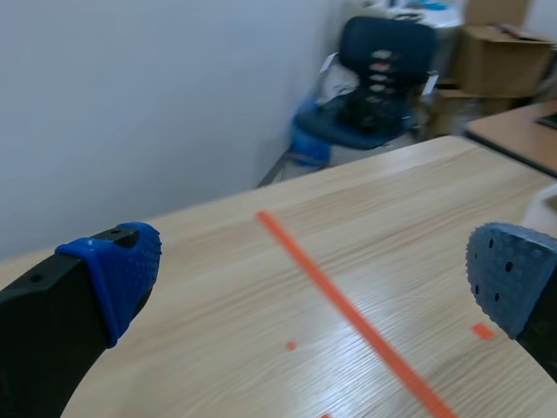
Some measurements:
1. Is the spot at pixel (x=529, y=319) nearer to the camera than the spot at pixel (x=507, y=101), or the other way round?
the spot at pixel (x=529, y=319)
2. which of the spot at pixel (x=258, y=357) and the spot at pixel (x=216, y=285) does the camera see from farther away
the spot at pixel (x=216, y=285)
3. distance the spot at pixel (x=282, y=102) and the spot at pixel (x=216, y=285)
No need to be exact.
132 cm
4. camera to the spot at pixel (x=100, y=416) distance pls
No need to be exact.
34 cm
